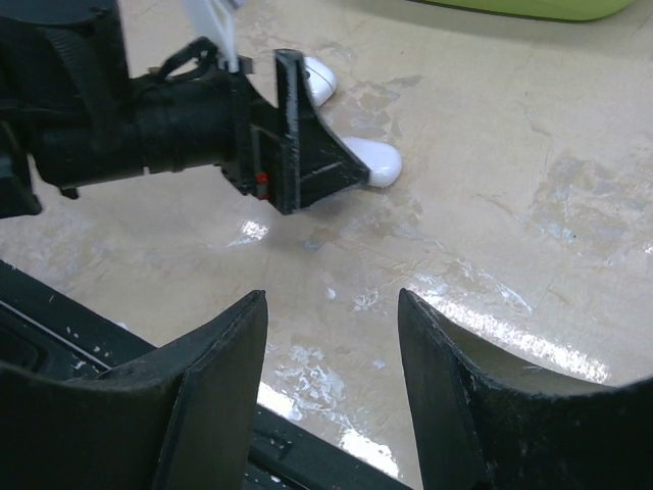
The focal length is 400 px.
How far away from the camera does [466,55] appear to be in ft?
1.266

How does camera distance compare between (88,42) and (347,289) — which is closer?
(88,42)

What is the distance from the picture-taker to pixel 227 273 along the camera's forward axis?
1.211ft

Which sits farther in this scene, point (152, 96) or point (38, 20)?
point (152, 96)

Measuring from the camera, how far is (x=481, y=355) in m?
0.085

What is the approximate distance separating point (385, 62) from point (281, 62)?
0.215 metres

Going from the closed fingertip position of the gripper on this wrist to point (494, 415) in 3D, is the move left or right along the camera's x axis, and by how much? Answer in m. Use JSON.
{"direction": "right", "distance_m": 0.025}

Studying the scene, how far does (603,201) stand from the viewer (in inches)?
12.64

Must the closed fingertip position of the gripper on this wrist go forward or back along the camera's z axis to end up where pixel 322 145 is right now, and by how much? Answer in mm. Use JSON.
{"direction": "forward", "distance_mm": 126}

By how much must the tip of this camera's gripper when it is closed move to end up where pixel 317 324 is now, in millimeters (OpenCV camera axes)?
(-13, 43, 189)

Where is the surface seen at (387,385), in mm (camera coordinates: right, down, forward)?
(41, 105, 314)

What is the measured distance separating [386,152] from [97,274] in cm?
30.5

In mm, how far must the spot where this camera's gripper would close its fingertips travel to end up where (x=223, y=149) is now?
158

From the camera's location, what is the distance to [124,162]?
23.5cm

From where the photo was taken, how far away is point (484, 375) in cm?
7.2

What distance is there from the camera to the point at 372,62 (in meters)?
0.405

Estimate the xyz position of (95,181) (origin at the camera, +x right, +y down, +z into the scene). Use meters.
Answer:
(-0.141, -0.041, 0.235)

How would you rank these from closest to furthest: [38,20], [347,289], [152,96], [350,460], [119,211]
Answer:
[38,20] → [152,96] → [350,460] → [347,289] → [119,211]

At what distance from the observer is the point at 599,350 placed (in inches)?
11.45

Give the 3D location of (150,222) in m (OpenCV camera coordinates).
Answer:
(-0.186, -0.029, 0.403)

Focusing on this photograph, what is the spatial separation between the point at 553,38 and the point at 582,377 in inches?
11.99

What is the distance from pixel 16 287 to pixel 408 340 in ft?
1.496

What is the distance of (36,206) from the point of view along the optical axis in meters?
0.225

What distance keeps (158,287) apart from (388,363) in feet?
0.738

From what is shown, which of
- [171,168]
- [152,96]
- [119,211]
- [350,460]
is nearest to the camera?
[152,96]

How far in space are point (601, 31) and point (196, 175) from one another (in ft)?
1.340

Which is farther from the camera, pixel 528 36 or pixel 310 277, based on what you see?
pixel 528 36
